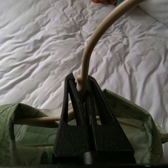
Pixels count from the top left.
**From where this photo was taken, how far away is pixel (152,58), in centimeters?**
65.5 centimeters.

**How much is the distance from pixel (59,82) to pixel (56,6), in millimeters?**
My estimate is 401 millimeters.

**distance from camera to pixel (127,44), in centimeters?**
Around 67.7 centimeters.

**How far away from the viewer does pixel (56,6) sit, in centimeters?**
About 71.6 centimeters.

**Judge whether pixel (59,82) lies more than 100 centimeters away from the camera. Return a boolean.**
False

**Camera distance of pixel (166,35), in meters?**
0.714 meters.

